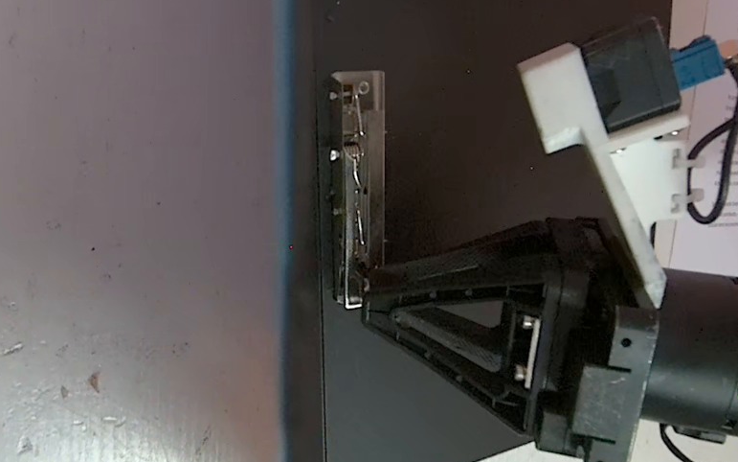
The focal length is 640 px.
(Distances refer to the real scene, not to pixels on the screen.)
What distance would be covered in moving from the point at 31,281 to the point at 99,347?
38 millimetres

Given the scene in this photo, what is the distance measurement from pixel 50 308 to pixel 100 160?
57mm

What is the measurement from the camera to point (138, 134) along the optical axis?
0.243 m

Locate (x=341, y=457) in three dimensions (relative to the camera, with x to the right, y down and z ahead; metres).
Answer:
(-0.017, 0.106, 0.326)

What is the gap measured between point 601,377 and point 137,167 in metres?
0.184

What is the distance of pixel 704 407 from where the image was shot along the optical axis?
0.260 m

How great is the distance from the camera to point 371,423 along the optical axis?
1.093 feet

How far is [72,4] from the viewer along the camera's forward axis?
8.71 inches

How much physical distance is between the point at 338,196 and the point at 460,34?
99mm

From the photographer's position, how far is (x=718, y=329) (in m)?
0.256

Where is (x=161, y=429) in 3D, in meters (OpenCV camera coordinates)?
(-0.091, 0.080, 0.268)

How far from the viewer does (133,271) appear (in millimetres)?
250

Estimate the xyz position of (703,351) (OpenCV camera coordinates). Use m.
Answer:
(0.116, 0.040, 0.254)

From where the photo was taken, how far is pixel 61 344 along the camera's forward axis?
239 mm

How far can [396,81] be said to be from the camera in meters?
0.307

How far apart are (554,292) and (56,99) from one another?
0.195 meters

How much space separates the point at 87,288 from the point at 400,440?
0.600ft

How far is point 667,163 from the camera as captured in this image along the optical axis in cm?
25.3
